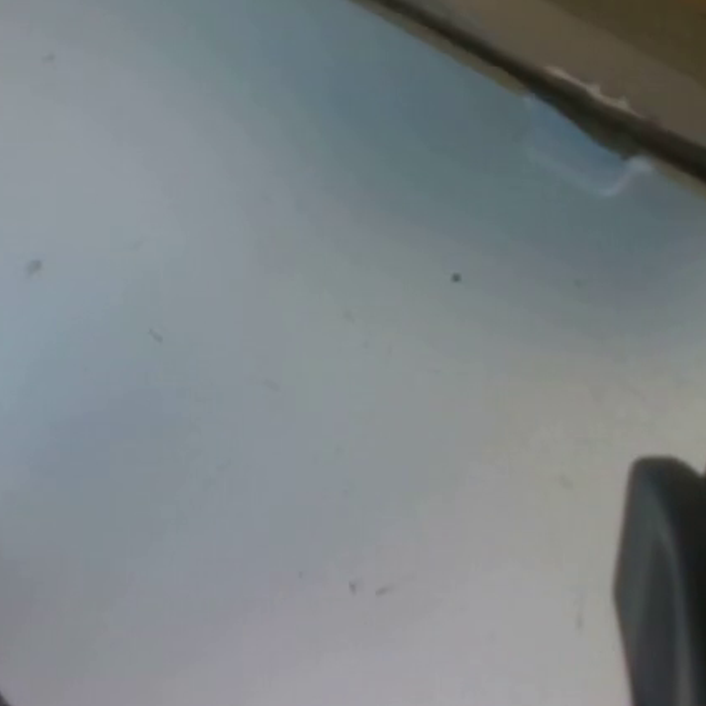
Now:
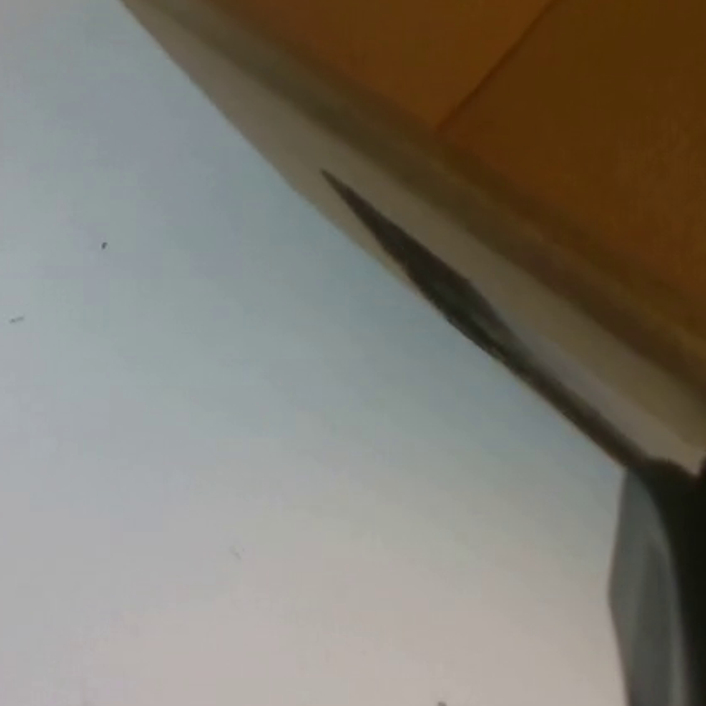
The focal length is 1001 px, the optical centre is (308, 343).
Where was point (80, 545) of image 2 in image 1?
[139, 222]
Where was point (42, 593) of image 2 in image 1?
[110, 264]
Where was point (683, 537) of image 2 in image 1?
on the gripper
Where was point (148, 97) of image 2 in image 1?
out of view
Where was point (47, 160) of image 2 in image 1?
out of view
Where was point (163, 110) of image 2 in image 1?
out of view
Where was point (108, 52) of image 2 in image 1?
out of view
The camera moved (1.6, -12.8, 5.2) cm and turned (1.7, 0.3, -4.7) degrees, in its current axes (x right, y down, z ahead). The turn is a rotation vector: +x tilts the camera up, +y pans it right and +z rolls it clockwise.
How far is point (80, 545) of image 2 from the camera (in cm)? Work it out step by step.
In image 1: (139, 222)
Lens distortion: small
Corrected for the turn = (139, 222) rotated by (-1.7, -0.3, 4.7) degrees = (143, 238)
Parallax in y = 238 - 545 = -307 px
Pixels from centre = 238 - 343 = -105 px
Depth = (focal length × move down - pixels from centre × move ahead) / parallax = (1001 × (-12.8) - (-105) × 5.2) / (-307) = (-12812.8 - (-546)) / (-307) = -12266.8 / (-307) = 40.0 cm
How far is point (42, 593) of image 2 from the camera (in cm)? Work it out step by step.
In image 1: (110, 264)
Lens distortion: small
Corrected for the turn = (110, 264) rotated by (-1.7, -0.3, 4.7) degrees = (111, 278)
Parallax in y = 278 - 593 = -315 px
Pixels from centre = 278 - 343 = -65 px
Depth = (focal length × move down - pixels from centre × move ahead) / parallax = (1001 × (-12.8) - (-65) × 5.2) / (-315) = (-12812.8 - (-338)) / (-315) = -12474.8 / (-315) = 39.6 cm
